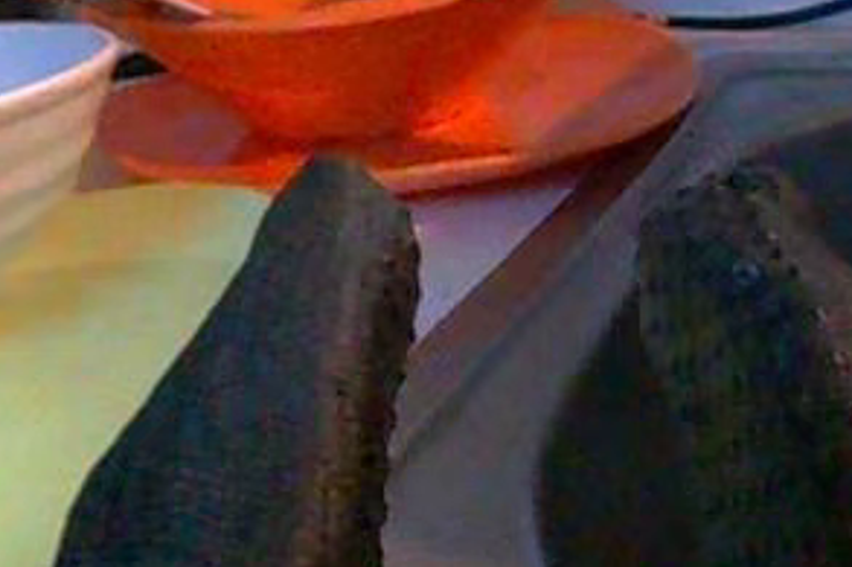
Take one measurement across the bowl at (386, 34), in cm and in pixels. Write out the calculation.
True size ≈ 13.3 cm
Endpoints: (149, 53), (526, 24)
Apparent size = √((526 − 149)² + (53 − 24)²) = 378 px
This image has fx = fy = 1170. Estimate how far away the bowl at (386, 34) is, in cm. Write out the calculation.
Distance from the camera = focal length × true size ÷ apparent size = 1170 × 13.3 ÷ 378 = 41.2 cm
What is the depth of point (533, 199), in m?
0.38
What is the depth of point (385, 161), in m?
0.42
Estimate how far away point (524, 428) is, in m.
0.25
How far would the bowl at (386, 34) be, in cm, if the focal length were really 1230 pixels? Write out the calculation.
Distance from the camera = focal length × true size ÷ apparent size = 1230 × 13.3 ÷ 378 = 43.3 cm
